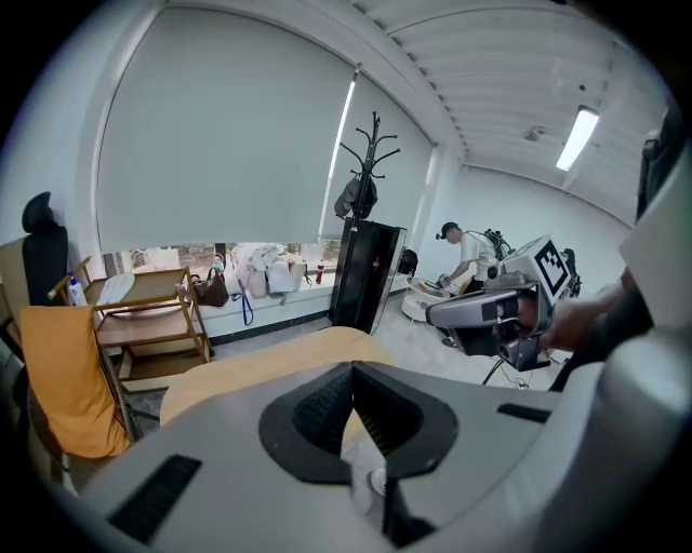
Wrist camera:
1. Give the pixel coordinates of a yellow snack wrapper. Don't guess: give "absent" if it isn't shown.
absent
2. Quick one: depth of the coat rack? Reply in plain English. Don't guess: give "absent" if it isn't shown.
The range from the camera to the coat rack is 0.93 m.
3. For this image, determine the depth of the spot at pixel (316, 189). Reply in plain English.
The camera is separated from the spot at pixel (316, 189) by 1.30 m.
